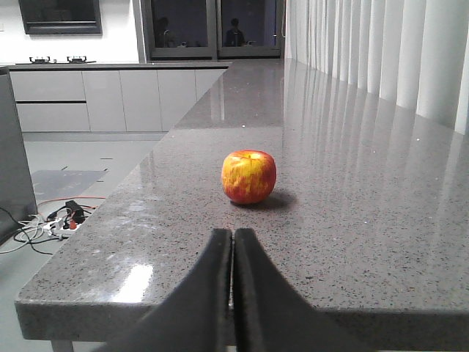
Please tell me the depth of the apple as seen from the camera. 0.437 metres.
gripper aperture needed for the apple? 0.069 metres.
